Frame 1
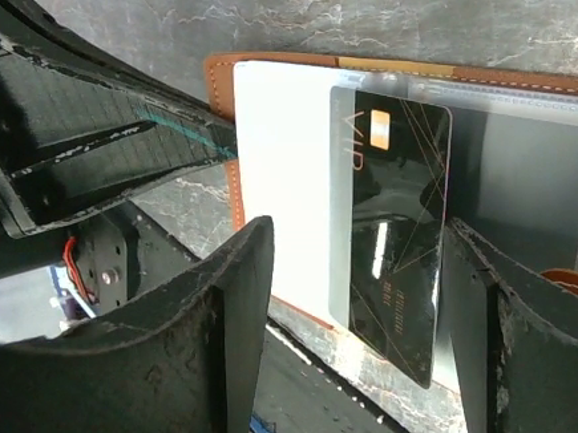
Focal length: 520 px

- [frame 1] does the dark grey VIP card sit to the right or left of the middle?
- right
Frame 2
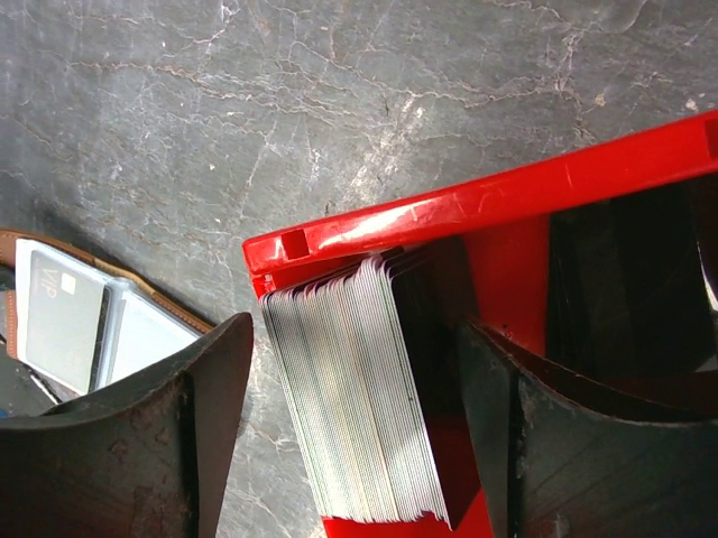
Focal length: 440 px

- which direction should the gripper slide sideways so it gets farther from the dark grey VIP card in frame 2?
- right
